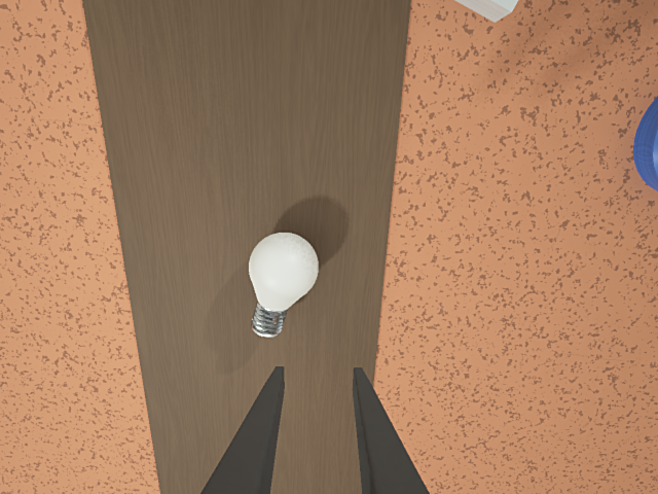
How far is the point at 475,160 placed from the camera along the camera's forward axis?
284 mm

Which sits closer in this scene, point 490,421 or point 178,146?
point 178,146

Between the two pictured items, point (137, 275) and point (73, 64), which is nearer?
point (73, 64)

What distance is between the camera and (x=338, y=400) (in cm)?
36.5

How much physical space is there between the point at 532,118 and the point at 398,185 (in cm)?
10.5

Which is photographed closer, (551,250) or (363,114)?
(363,114)

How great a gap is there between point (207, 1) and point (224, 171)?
0.115m

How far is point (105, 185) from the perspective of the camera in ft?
1.005

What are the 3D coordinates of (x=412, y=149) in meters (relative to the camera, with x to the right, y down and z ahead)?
(0.063, -0.073, 0.284)

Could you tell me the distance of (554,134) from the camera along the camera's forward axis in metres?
0.275

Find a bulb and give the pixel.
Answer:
(280, 278)

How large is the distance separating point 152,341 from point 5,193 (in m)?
0.173

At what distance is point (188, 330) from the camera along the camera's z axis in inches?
13.65

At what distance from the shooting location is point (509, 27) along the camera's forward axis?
0.254 metres

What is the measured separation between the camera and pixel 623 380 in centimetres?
34.2

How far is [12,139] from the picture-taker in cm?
29.7

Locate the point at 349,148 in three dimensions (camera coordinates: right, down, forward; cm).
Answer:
(1.5, -7.4, 28.4)

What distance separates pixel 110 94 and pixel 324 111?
0.160 metres
